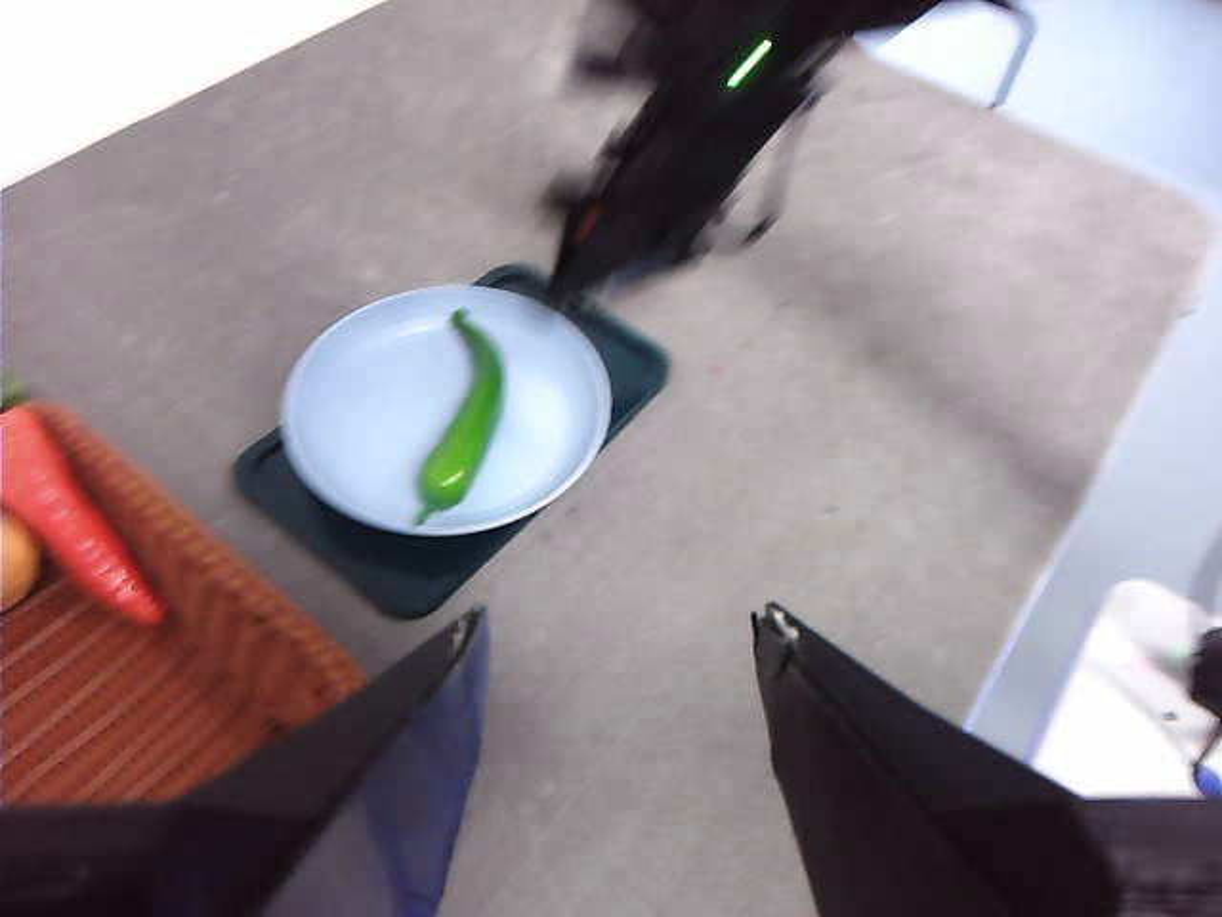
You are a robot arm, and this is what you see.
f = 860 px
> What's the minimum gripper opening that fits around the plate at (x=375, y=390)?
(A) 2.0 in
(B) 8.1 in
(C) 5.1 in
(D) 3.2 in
(B) 8.1 in
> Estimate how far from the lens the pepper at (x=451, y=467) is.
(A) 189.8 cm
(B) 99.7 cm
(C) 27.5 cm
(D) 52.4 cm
(D) 52.4 cm
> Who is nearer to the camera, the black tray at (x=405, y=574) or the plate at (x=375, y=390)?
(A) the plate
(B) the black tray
(B) the black tray
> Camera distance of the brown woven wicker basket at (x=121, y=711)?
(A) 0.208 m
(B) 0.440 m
(B) 0.440 m
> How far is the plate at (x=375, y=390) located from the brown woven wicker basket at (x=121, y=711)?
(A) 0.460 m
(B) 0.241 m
(B) 0.241 m
